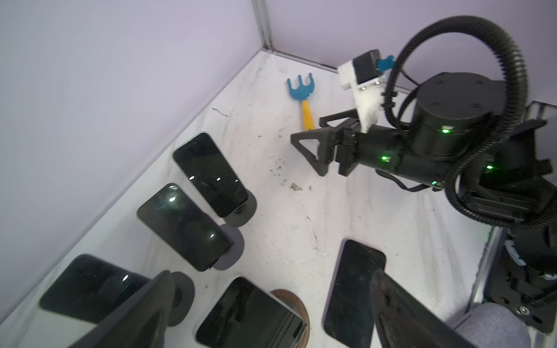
gripper to the phone stand at pixel column 236, row 219: go left or go right?
left

Sideways distance, fingertips to the black phone at pixel column 200, row 160 in cm? A rough figure will do. Use signs: + is right.
-13

What is the forward (approach-axis) distance from the jaw tips to the black phone at pixel column 200, row 160 in cm? A rough figure will do.
25

